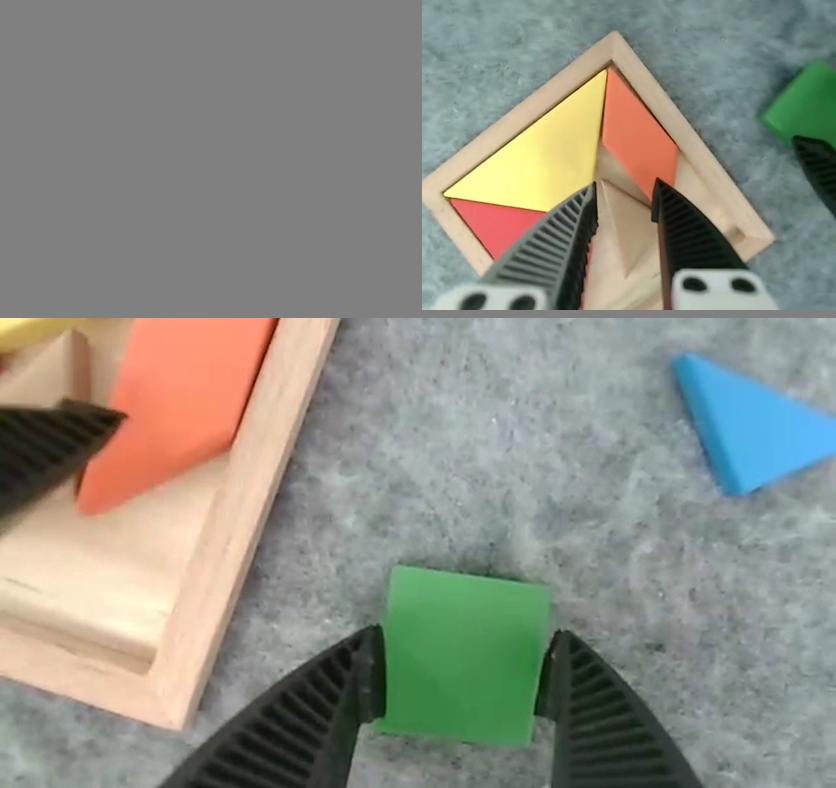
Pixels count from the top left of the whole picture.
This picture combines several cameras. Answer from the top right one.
distance camera to the red triangle at pixel (493, 223)	13 cm
distance from camera to the orange parallelogram at pixel (638, 139)	13 cm
the yellow triangle at pixel (546, 155) distance from lens	13 cm
sensor-to-pale wooden triangle at pixel (625, 229) distance	13 cm
